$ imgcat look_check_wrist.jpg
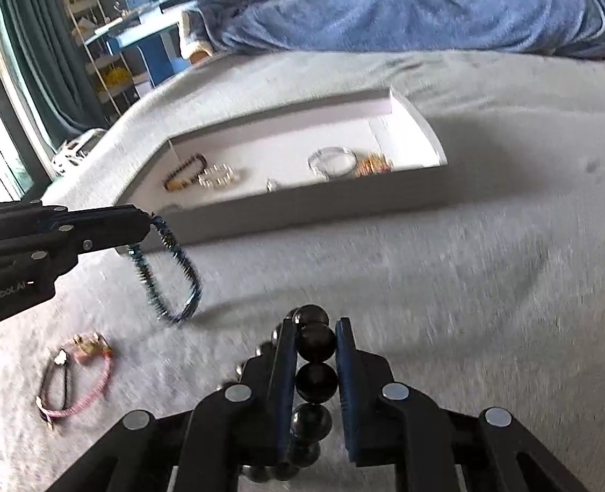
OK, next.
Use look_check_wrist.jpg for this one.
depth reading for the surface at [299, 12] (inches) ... 33
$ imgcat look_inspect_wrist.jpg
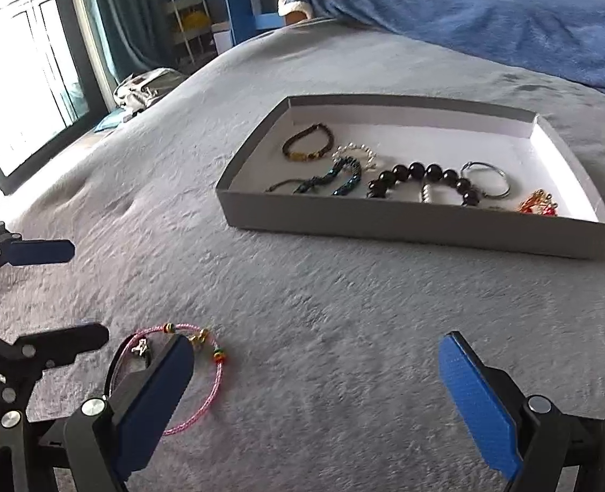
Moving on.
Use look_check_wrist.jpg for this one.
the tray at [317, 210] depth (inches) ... 9
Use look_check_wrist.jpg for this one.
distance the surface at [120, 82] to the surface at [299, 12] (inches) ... 63
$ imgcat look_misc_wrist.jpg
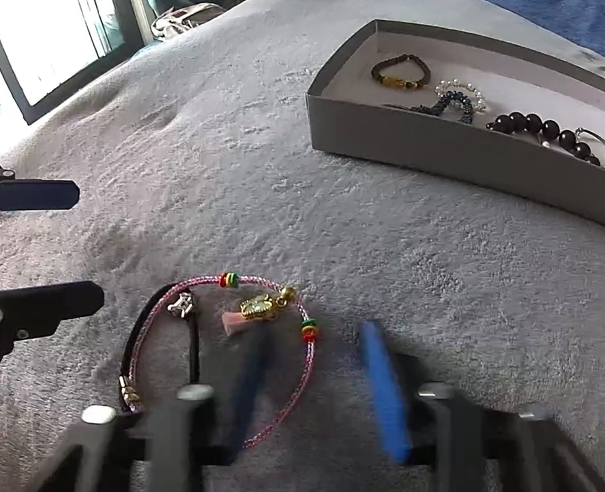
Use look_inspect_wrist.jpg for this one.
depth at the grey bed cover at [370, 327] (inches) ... 7
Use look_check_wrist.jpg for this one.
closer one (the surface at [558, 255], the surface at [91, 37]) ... surface at [558, 255]
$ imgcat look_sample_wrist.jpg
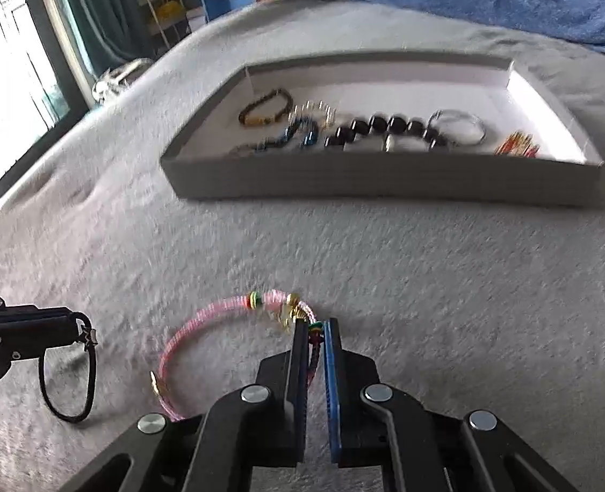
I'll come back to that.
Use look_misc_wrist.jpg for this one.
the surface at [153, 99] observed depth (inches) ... 10
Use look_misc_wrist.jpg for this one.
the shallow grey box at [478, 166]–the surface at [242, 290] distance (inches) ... 5
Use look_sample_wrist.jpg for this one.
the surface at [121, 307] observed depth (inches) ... 7
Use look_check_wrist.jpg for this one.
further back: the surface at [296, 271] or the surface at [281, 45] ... surface at [281, 45]
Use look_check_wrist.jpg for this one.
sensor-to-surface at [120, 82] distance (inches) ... 70
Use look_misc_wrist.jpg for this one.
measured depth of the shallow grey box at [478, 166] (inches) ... 6
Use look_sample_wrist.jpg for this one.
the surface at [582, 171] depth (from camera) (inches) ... 5
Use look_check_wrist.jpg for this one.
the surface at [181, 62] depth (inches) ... 67
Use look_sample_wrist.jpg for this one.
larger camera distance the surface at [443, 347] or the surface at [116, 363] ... surface at [116, 363]
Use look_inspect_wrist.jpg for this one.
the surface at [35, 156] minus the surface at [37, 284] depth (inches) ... 46
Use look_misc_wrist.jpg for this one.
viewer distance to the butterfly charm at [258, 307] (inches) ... 5
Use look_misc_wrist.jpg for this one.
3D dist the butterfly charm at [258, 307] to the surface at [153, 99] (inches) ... 10
